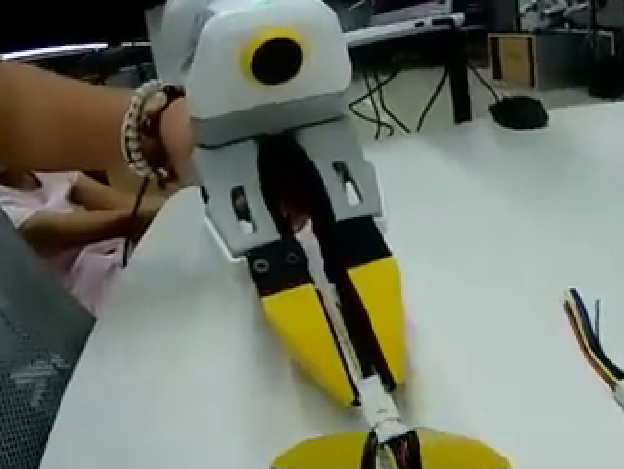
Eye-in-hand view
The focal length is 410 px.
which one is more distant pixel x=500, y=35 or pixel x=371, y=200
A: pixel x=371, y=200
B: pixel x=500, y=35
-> B
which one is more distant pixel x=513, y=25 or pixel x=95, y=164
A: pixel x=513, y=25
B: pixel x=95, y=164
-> A
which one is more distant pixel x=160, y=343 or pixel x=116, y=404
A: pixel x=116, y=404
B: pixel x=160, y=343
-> B
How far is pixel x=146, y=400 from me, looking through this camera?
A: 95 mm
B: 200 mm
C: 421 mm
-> B
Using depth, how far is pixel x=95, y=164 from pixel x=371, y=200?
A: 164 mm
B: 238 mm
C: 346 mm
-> B
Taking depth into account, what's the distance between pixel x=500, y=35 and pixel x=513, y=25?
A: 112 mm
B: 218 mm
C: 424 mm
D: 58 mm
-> C
